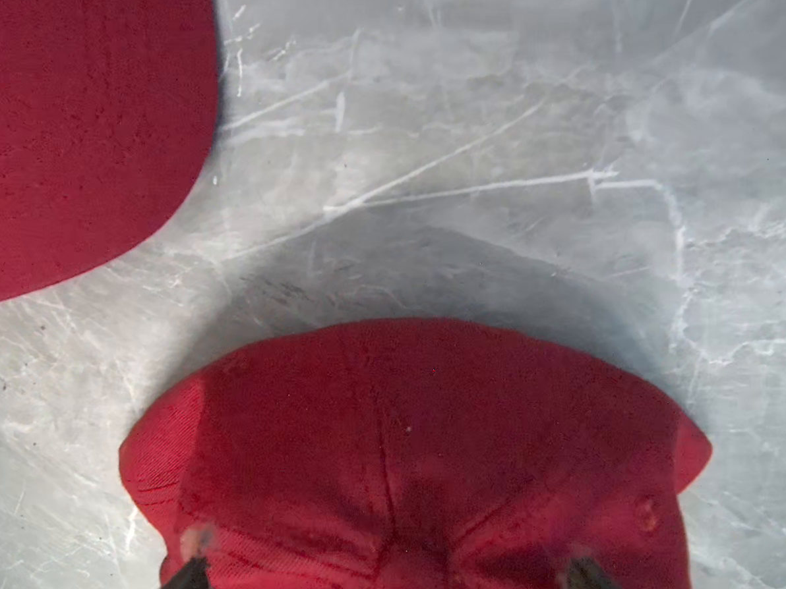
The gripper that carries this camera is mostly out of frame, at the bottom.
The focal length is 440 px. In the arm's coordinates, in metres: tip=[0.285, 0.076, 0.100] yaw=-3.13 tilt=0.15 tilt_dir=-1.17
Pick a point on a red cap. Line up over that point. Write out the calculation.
Red cap: pixel (398, 463)
Going straight down, the gripper lands at: (389, 585)
Error right in the image ≈ 0.001 m
Error up in the image ≈ 0.017 m
Image right, in the arm's axes = (cos(yaw), sin(yaw)) = (cos(-3.13), sin(-3.13)) = (-1.000, -0.012)
Image up, in the arm's axes = (-sin(yaw), cos(yaw)) = (0.012, -1.000)
Move = error right · image right + error up · image up = 0.001 · (-1.000, -0.012) + 0.017 · (0.012, -1.000) = (-0.001, -0.017) m
Goal = tip + move = (0.285, 0.076) + (-0.001, -0.017) = (0.284, 0.059) m
Length of the move = √((-0.001)² + (-0.017)²) = 0.017 m
Lined up to begin with (within 0.02 m)? 0.017 < 0.02, so yes
